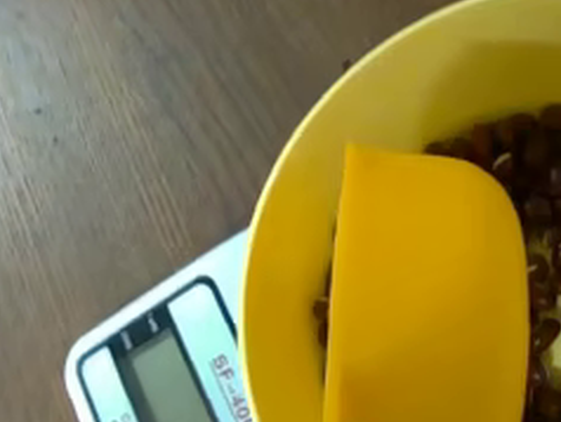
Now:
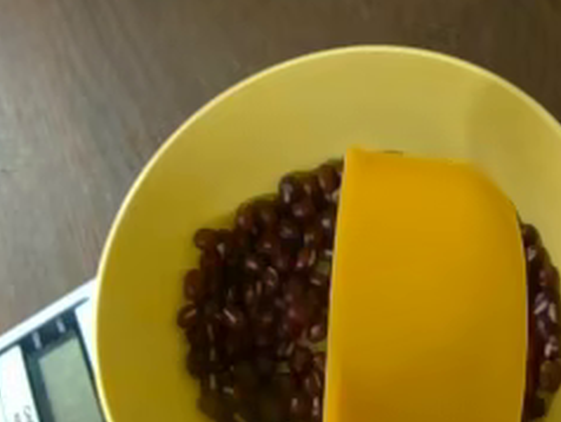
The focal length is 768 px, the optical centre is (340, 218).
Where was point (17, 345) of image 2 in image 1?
[106, 345]
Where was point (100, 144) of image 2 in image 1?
[164, 101]
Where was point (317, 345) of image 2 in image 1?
hidden
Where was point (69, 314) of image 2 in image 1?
[161, 309]
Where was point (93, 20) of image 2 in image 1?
out of view
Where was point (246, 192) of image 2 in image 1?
hidden
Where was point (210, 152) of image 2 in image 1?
[339, 131]
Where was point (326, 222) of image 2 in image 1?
hidden
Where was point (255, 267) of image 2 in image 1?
hidden
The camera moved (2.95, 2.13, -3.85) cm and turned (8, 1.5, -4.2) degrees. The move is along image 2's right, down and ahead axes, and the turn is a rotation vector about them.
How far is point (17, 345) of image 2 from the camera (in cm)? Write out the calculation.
Match in image 1: (106, 345)
Lens distortion: small
Corrected for the turn = (106, 345) rotated by (-8, -1.5, 4.2) degrees = (63, 441)
Parallax in y = 441 - 345 = 96 px
Pixels from centre = 441 - 218 = 223 px
Depth = (focal length * move down - pixels from centre * move ahead) / parallax = (768 * 2.13 - 223 * (-3.85)) / 96 = (1635.84 - (-858.55)) / 96 = 2494.39 / 96 = 26.0 cm
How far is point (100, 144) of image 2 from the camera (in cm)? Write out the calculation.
Match in image 1: (164, 101)
Lens distortion: small
Corrected for the turn = (164, 101) rotated by (-8, -1.5, 4.2) degrees = (150, 195)
Parallax in y = 195 - 144 = 51 px
Pixels from centre = 195 - 218 = -23 px
Depth = (focal length * move down - pixels from centre * move ahead) / parallax = (768 * 2.13 - (-23) * (-3.85)) / 51 = (1635.84 - 88.55) / 51 = 1547.29 / 51 = 30.3 cm
